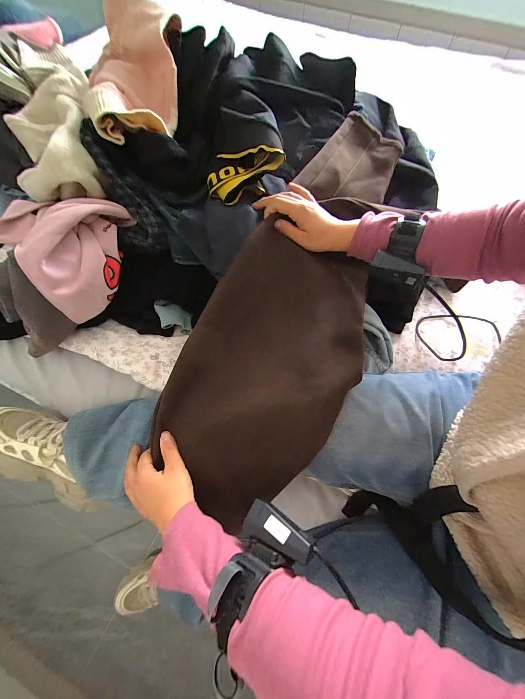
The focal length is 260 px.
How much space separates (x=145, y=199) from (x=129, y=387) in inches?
12.62

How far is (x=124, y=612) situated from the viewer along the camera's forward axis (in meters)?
0.62

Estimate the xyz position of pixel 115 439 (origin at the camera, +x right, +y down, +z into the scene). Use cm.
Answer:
(-24.3, 14.9, 42.2)

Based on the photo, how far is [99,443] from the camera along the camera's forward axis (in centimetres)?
41.6

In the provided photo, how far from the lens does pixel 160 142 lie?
1.273 ft

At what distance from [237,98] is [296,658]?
0.67 meters

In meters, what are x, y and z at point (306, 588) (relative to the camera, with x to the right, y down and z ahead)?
(0.037, 0.200, 0.213)

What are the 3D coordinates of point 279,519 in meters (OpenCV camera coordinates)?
(0.016, 0.168, 0.252)

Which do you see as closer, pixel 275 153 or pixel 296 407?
pixel 296 407

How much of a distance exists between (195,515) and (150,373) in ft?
0.83

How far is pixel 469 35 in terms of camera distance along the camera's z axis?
56.26 inches

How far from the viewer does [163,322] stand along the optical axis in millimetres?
464

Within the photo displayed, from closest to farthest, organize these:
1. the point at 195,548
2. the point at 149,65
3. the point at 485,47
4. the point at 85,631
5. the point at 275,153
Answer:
the point at 195,548, the point at 275,153, the point at 149,65, the point at 85,631, the point at 485,47

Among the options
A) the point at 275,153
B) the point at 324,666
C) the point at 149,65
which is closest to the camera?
the point at 324,666

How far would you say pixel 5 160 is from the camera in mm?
500

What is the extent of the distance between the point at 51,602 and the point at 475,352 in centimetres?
124.5

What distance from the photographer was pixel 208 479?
12.57 inches

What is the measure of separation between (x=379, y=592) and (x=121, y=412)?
44.7 centimetres

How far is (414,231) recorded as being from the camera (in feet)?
1.11

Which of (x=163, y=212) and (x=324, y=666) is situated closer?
(x=324, y=666)

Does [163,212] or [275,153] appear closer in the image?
[275,153]

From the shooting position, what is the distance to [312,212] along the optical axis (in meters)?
0.38

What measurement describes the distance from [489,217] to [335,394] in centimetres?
27.9
